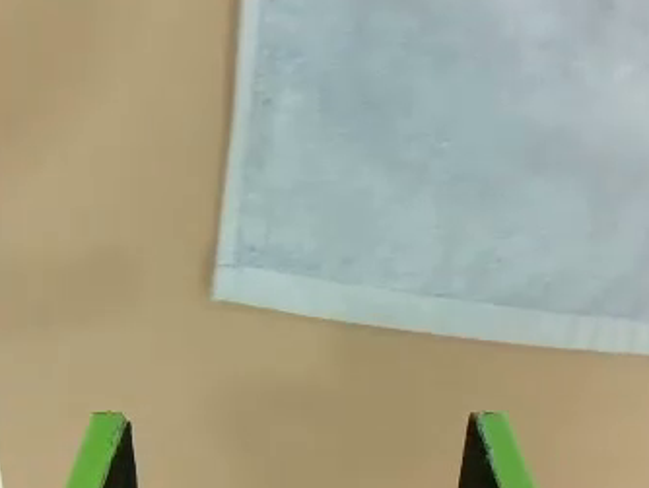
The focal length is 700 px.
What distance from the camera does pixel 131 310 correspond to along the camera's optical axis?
0.296m

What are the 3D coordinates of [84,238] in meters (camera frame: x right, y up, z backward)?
(-0.101, 0.003, -0.286)

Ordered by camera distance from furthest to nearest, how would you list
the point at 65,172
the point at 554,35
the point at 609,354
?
the point at 609,354 > the point at 65,172 > the point at 554,35

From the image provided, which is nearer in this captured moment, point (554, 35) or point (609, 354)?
point (554, 35)

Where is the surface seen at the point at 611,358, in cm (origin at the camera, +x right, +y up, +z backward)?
(13.1, -5.2, -30.2)

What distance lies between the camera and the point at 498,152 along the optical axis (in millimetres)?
271

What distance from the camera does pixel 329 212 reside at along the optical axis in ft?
0.921

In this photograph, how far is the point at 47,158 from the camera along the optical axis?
0.899ft

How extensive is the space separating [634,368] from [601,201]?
0.278 feet

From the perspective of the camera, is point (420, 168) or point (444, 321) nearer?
point (420, 168)

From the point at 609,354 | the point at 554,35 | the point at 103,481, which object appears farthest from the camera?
the point at 609,354

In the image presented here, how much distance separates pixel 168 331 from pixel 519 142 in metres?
0.167

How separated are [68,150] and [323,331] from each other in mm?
131

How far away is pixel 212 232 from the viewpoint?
28.4cm

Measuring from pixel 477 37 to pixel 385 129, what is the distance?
50mm

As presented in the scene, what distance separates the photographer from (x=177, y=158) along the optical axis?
0.898 ft

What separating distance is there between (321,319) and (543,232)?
0.100 meters

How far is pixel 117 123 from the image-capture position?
0.269 meters

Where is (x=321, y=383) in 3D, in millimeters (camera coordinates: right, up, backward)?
(-1, -62, -307)

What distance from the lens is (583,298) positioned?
0.292 m

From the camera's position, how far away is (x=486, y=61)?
260 mm

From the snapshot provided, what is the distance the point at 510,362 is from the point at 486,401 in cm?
2.2

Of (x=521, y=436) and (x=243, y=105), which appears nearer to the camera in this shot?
(x=243, y=105)
